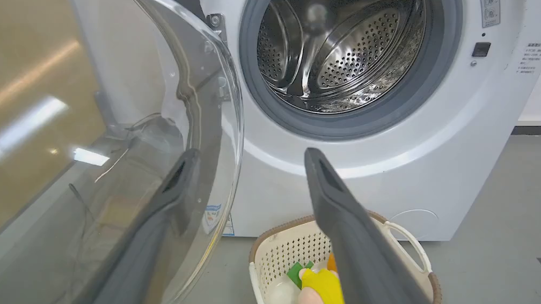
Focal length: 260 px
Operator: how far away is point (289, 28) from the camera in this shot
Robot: 742 mm
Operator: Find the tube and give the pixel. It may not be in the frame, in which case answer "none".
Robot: none
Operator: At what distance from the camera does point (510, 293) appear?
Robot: 570 mm
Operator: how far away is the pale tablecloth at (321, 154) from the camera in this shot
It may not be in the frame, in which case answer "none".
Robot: none
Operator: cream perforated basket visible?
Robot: yes
